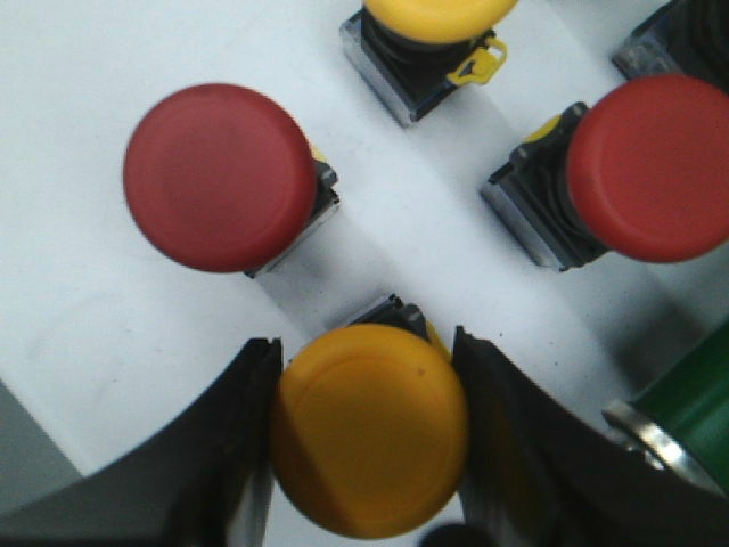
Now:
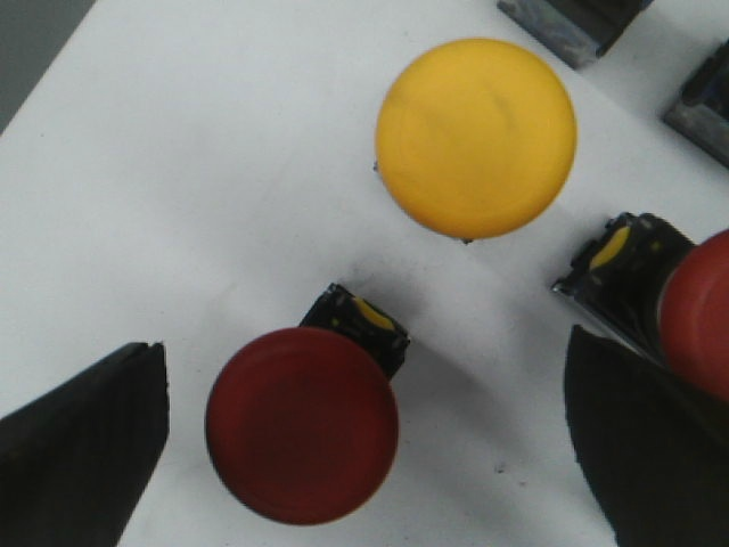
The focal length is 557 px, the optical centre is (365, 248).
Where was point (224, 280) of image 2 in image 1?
hidden
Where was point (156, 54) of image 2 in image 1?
out of view
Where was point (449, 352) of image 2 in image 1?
[375, 234]
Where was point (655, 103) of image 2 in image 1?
[606, 44]
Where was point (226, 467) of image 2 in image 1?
[137, 199]
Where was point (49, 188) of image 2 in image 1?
out of view
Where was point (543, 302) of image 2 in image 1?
[472, 204]
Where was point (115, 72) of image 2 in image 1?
out of view
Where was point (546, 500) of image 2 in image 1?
hidden
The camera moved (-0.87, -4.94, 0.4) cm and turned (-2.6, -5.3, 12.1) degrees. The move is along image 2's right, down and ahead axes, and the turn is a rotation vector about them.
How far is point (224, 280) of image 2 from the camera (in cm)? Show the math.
Match in image 1: hidden, so can't triangulate
Depth by eye ≈ 18.6 cm
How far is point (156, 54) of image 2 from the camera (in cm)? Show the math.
Match in image 1: out of view, so can't triangulate
Depth by eye ≈ 18.6 cm
